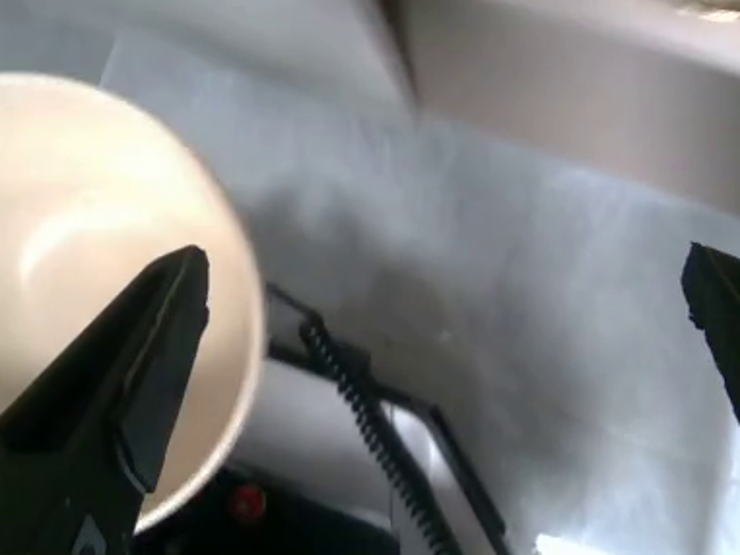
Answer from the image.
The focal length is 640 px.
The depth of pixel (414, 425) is 50 centimetres.
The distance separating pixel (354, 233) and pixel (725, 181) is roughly 39 centimetres.
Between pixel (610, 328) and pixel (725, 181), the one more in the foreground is pixel (725, 181).
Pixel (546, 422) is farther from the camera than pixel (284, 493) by 17 centimetres.
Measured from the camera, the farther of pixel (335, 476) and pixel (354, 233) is pixel (354, 233).
